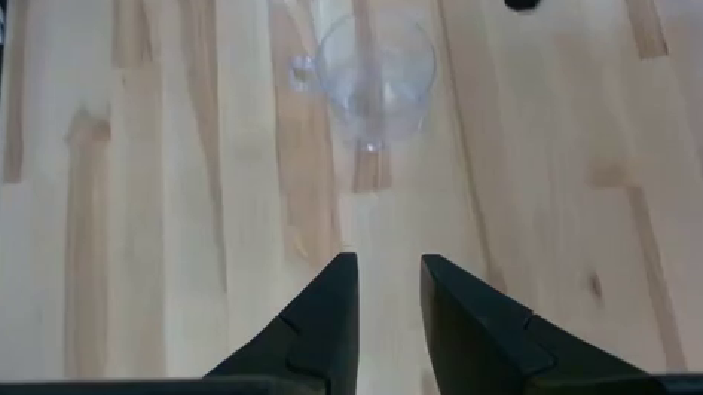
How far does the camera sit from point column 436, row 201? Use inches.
about 13.8 in
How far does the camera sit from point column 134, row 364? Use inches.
about 13.4 in
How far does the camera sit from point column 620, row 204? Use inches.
about 13.3 in
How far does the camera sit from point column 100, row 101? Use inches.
about 15.3 in
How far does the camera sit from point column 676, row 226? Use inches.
about 13.1 in
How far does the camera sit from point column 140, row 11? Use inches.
about 15.9 in
